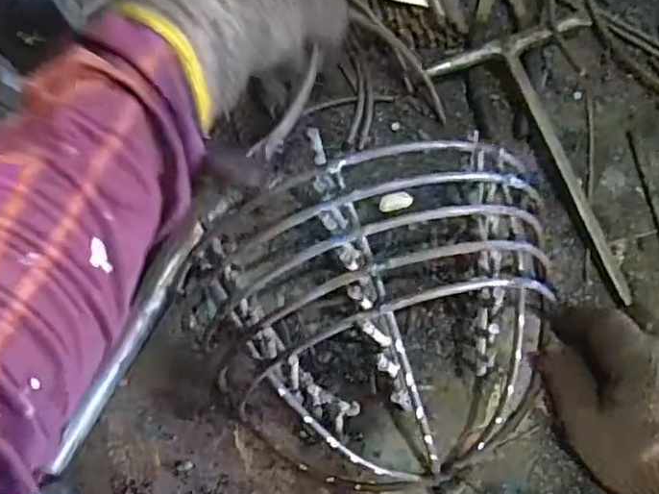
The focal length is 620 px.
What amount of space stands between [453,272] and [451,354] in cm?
5.8

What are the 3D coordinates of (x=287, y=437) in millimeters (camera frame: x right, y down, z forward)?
(-27, 127, 403)

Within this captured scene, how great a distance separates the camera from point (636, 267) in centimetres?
41.6

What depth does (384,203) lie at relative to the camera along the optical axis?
449 millimetres

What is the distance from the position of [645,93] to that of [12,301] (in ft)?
1.450

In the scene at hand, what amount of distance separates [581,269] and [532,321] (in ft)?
0.171

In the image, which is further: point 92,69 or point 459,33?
point 459,33

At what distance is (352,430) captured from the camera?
400 mm

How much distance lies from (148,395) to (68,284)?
174 mm

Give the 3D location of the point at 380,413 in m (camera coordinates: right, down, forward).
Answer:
(0.035, 0.112, 0.402)

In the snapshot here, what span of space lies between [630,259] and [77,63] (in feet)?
1.176

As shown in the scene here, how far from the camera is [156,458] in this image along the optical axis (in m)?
0.404

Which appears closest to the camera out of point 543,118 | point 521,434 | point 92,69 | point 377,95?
point 92,69

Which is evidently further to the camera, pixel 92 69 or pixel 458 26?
pixel 458 26

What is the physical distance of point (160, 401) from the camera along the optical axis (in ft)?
1.368

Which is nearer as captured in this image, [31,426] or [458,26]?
[31,426]

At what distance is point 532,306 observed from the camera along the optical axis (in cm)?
42.1

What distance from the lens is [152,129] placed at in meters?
0.299

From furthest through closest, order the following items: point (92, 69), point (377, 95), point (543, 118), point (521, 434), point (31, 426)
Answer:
point (377, 95), point (543, 118), point (521, 434), point (92, 69), point (31, 426)

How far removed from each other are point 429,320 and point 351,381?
0.069 metres

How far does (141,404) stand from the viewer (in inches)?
16.43

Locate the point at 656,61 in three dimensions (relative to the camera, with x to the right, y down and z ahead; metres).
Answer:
(0.247, -0.139, 0.460)

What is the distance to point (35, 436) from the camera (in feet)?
0.856
